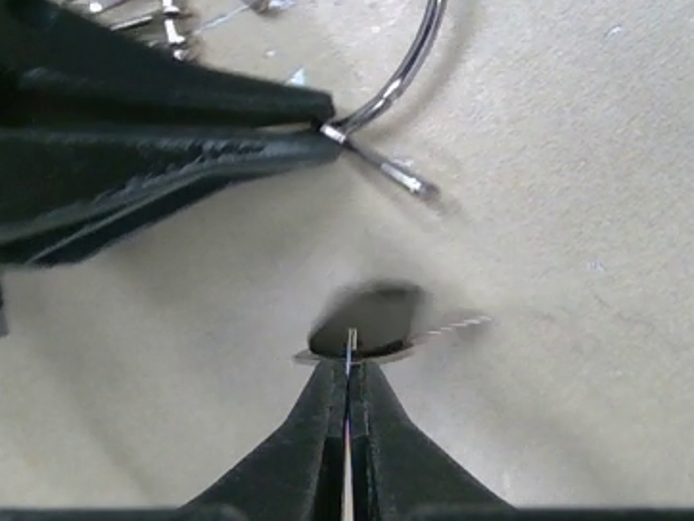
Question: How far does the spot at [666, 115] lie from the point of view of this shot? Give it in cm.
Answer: 18 centimetres

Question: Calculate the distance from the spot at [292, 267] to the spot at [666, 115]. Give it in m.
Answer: 0.10 metres

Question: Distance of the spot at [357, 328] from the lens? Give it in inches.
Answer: 8 inches

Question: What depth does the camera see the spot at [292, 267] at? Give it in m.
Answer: 0.21 metres

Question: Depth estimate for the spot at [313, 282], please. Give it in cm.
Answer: 21 centimetres

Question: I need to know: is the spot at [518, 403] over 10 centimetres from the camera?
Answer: Yes

